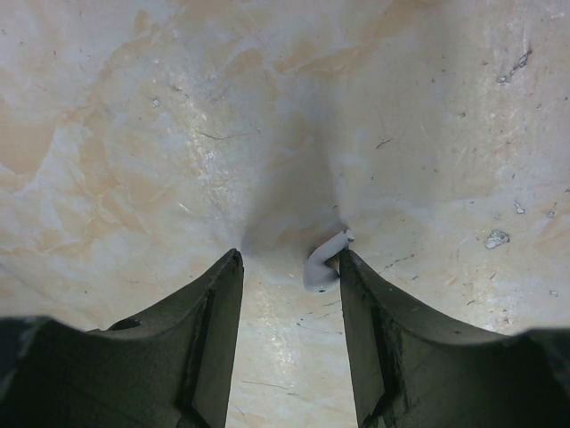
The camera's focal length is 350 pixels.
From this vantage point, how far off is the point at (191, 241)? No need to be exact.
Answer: Around 16cm.
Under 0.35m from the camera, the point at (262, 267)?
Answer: yes
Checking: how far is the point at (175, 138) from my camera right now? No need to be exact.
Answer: I'd say 13cm.
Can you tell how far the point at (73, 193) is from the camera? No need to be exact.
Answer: Approximately 15cm.
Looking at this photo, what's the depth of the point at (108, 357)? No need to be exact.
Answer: 5cm, roughly.
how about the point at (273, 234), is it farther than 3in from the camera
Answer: yes
